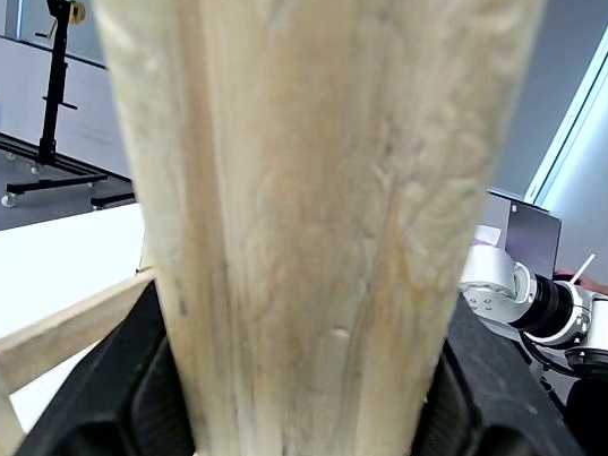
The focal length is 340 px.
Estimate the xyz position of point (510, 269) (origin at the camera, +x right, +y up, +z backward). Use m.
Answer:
(0.209, -0.043, -0.343)

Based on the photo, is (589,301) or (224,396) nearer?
(224,396)

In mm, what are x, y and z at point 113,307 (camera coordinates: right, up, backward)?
(-109, -46, -200)

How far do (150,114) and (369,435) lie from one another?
0.229 ft

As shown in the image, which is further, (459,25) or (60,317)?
(60,317)

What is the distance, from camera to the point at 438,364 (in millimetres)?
62

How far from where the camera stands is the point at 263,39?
0.169 ft

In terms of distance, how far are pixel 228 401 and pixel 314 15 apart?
6.6 centimetres

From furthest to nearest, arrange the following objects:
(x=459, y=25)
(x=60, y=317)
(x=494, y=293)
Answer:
(x=494, y=293)
(x=60, y=317)
(x=459, y=25)

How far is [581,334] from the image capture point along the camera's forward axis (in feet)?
1.20

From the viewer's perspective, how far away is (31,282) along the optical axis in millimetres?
410

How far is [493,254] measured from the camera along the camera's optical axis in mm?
342

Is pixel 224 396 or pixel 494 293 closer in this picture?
pixel 224 396

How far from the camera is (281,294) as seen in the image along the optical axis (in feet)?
0.20

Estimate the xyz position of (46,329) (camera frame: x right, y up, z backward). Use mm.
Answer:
(-125, -50, -170)

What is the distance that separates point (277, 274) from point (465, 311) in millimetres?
40

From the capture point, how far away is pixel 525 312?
350 millimetres

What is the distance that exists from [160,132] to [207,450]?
6.1 centimetres

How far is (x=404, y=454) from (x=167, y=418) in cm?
4.6

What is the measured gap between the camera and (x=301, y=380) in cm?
6.2

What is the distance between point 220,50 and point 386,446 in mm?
76

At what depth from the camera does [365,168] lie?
57 mm

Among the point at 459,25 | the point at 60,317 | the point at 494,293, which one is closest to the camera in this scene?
the point at 459,25
